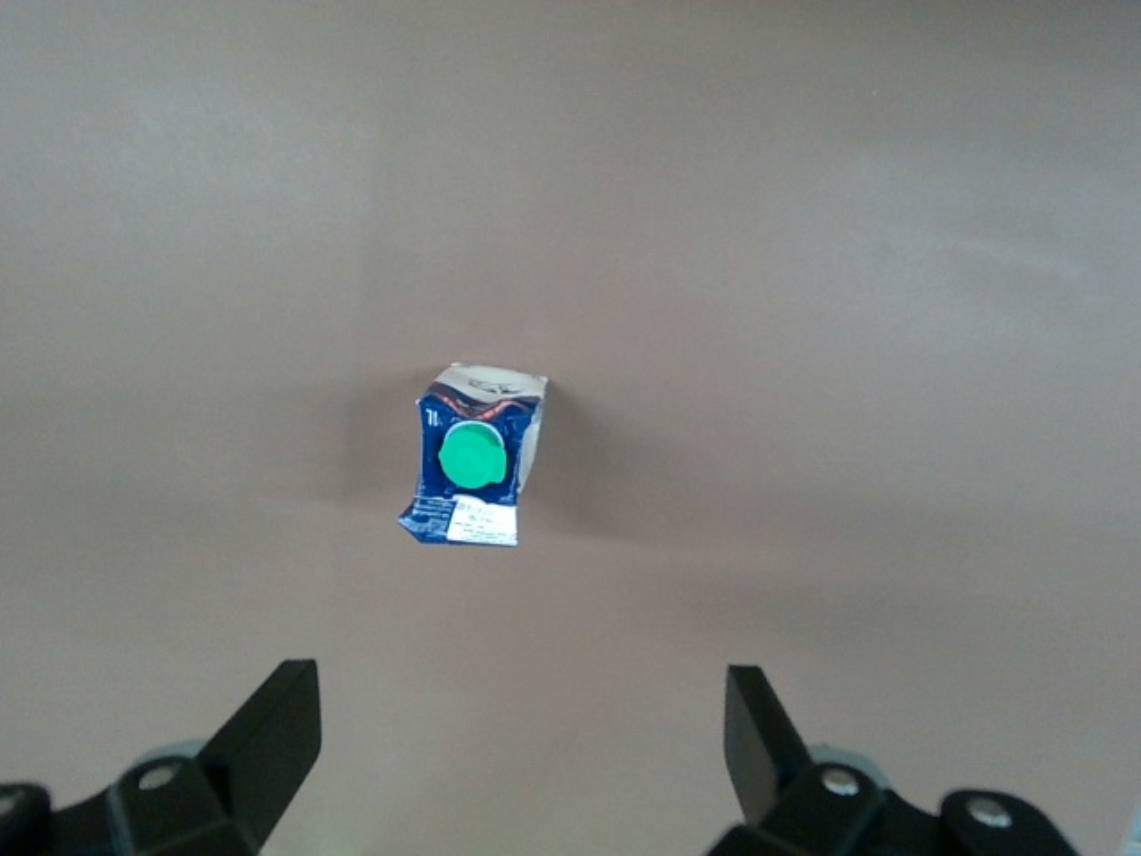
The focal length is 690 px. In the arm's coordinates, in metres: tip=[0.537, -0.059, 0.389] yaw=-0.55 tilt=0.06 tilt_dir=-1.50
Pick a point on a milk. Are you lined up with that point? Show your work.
Milk: pixel (475, 460)
Going straight down, the gripper lands at: (540, 427)
Error right in the picture ≈ -0.031 m
Error up in the picture ≈ 0.015 m (measured in the arm's xy plane; from this camera angle, the point appears below the landing spot)
Picture right, in the arm's axes = (cos(yaw), sin(yaw)) = (cos(-0.55), sin(-0.55)) = (0.853, -0.523)
Picture up, in the arm's axes = (-sin(yaw), cos(yaw)) = (0.523, 0.853)
Move = error right × picture right + error up × picture up = -0.031 × (0.853, -0.523) + 0.015 × (0.523, 0.853) = (-0.019, 0.029) m
Target = tip + move = (0.537, -0.059) + (-0.019, 0.029) = (0.518, -0.030) m
Distance to move = √((-0.019)² + 0.029²) = 0.035 m
Lined up (within 0.02 m)? 0.035 ≥ 0.02, so no
